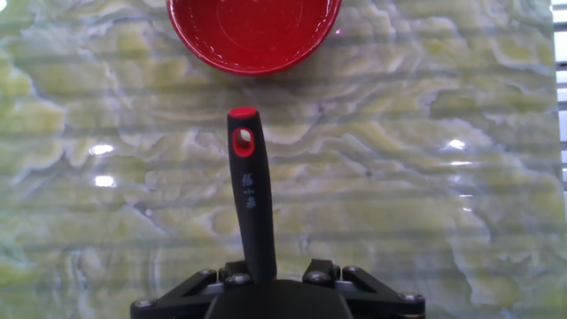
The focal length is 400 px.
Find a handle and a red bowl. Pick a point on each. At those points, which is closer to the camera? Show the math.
Handle: pixel (246, 144), depth ≈ 25.3 cm
Red bowl: pixel (252, 36), depth ≈ 41.1 cm
Compare the depths: 25.3 < 41.1
Closer to the camera: handle
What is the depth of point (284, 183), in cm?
41.1
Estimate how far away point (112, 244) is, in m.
0.418
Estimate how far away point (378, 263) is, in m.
0.402
